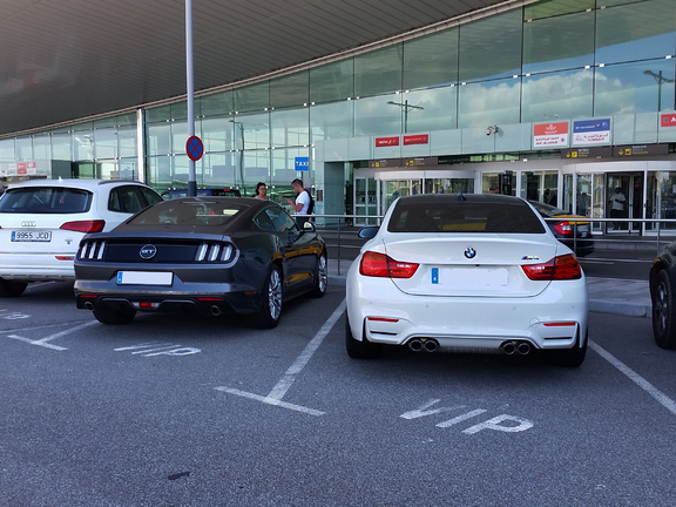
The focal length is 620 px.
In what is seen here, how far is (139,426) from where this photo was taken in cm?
369

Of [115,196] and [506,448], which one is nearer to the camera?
[506,448]

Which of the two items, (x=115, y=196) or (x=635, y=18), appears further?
(x=635, y=18)

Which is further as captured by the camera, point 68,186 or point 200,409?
point 68,186

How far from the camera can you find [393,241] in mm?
4739

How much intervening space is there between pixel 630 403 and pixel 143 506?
3229 millimetres

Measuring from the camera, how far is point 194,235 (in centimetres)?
596

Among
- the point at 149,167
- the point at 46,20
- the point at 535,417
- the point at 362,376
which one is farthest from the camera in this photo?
the point at 149,167

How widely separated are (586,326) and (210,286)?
3.29 metres

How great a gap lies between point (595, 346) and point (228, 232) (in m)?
3.73

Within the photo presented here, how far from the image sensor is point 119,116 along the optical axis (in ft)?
133

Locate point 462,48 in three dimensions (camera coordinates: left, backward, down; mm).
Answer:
(-4927, -24417, -8075)

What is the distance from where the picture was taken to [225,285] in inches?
230

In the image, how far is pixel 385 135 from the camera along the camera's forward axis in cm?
2678

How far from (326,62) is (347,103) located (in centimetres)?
216

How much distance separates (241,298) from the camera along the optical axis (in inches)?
236

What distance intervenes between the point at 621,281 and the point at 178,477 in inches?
346

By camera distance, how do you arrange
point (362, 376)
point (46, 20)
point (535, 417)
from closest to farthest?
1. point (535, 417)
2. point (362, 376)
3. point (46, 20)

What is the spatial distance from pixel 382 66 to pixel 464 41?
404 cm

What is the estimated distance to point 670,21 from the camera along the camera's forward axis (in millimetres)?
20557

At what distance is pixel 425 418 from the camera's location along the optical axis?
12.8 feet

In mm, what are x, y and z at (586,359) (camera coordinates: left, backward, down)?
(-2173, -5413, 930)

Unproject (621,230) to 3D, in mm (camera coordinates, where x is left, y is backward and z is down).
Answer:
(-4434, -9670, -358)
